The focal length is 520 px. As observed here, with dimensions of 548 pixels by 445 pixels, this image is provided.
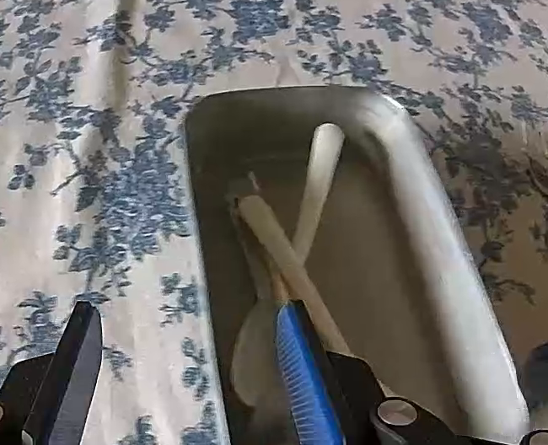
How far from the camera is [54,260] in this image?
25.4cm

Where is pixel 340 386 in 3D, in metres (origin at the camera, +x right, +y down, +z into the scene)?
(0.013, 0.031, 0.094)

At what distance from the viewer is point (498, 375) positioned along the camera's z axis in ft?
0.670

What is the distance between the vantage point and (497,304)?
0.278 meters

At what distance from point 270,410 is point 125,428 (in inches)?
2.58

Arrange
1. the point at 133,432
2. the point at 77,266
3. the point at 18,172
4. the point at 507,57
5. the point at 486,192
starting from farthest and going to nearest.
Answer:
the point at 507,57 > the point at 486,192 > the point at 18,172 > the point at 77,266 > the point at 133,432

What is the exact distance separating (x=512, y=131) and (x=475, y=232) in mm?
110

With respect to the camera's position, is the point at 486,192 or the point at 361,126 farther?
the point at 486,192

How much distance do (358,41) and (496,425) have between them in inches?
11.90

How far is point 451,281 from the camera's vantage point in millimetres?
242

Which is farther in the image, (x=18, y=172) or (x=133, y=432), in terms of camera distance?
(x=18, y=172)

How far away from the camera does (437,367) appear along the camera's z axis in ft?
0.822

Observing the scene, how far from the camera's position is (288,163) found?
29.9 cm

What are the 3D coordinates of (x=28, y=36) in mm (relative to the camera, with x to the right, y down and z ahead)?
(-190, -146, 354)

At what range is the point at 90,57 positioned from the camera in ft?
1.134

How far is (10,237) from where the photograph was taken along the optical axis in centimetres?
25.8

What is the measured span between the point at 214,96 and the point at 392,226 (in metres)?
0.125

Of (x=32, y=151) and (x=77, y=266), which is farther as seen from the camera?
(x=32, y=151)

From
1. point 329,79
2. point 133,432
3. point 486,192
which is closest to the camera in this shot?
point 133,432

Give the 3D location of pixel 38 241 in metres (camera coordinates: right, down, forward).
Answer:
(-0.126, 0.012, 0.259)

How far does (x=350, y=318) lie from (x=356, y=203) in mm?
72

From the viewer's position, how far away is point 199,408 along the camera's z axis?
8.89 inches

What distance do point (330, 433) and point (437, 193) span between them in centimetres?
18.5
